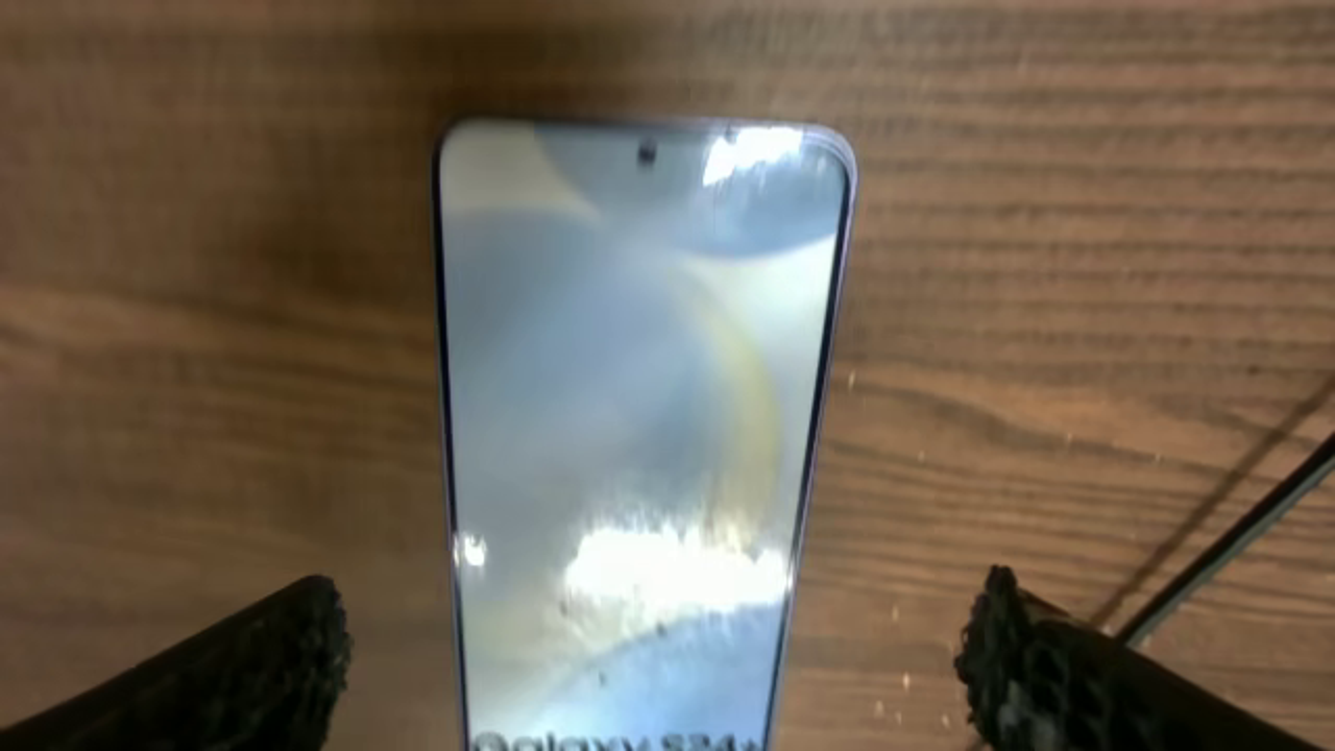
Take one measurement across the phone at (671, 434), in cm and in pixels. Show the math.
Physical size ≈ 7.9 cm
Opposite edges: (445, 434), (816, 434)
Size in pixels = 816 - 445 = 371 px
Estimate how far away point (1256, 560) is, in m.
0.170
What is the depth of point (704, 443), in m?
0.147
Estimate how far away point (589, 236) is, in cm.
13.0
